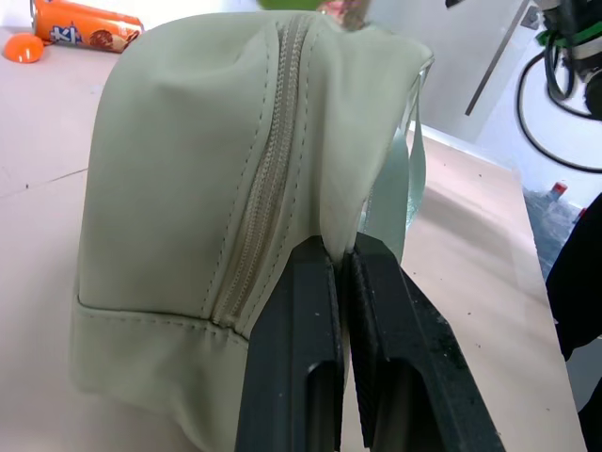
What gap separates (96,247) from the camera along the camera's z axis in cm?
10.8

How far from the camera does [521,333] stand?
11.17 inches

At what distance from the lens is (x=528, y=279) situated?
1.171 feet

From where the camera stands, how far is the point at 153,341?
0.11m

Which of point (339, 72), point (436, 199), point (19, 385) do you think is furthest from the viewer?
point (436, 199)

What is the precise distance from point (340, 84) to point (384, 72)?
0.48 inches

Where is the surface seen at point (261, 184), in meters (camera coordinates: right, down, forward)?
(-0.011, -0.011, 0.098)

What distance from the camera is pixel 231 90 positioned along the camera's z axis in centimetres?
9.7

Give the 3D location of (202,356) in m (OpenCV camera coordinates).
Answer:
(-0.031, 0.040, 0.113)

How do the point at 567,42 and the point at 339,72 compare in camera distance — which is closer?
the point at 339,72

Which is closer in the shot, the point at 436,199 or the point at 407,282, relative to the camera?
the point at 407,282

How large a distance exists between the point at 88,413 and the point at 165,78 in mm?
135

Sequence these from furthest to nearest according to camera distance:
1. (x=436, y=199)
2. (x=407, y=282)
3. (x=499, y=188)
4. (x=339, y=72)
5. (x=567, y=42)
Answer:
(x=499, y=188) → (x=436, y=199) → (x=567, y=42) → (x=339, y=72) → (x=407, y=282)

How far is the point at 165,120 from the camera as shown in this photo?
0.10 m

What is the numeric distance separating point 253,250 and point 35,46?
1.749ft

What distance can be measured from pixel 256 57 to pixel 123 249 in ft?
0.21

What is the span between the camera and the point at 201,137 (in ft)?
0.33

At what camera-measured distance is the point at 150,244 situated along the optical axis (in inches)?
4.15

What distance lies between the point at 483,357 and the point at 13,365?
26.6 cm

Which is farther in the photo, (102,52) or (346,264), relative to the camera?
(102,52)

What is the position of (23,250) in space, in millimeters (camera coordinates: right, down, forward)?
(-164, 13, 214)

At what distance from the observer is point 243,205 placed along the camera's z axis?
10.0 centimetres

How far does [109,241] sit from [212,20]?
0.235 feet
